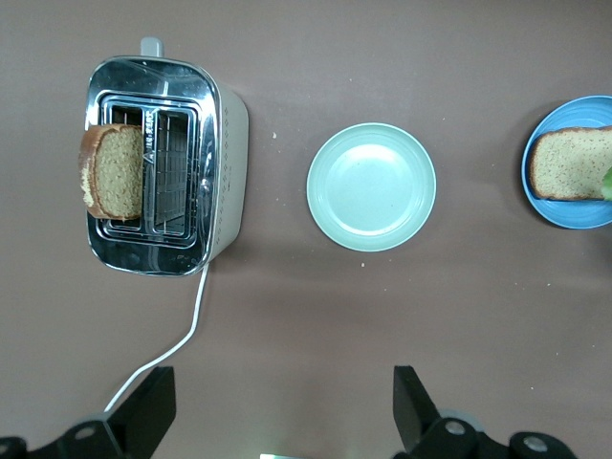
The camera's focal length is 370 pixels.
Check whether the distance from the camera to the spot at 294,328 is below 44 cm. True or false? false
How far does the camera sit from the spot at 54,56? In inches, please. about 22.6 in
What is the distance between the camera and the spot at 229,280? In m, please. about 0.633 m
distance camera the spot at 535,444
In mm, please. about 94 mm
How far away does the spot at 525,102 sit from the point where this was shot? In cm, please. about 56.2 cm
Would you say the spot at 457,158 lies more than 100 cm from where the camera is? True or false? false
